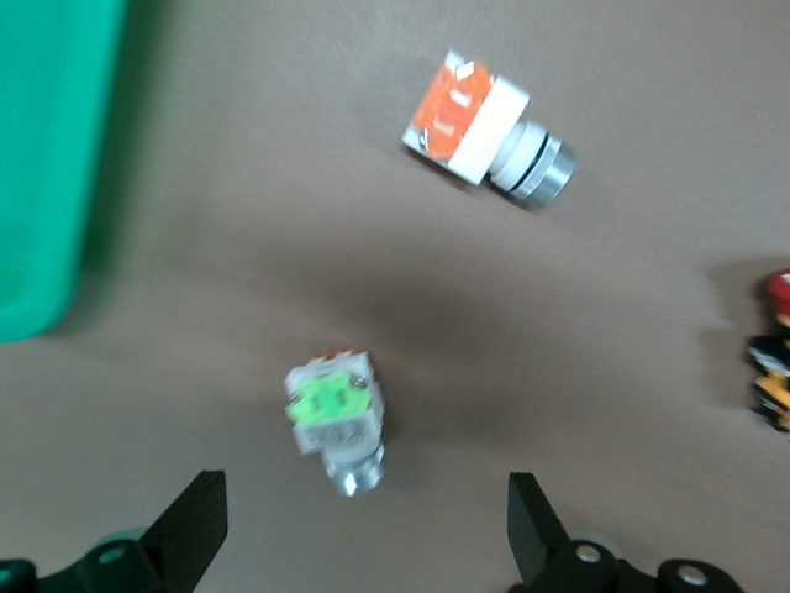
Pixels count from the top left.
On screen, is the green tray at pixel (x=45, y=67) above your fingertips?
Yes.
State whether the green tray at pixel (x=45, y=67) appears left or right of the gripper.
The answer is left.
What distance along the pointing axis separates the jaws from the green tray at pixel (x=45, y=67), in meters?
Still 0.041 m.
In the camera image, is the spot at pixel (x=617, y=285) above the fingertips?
Yes.
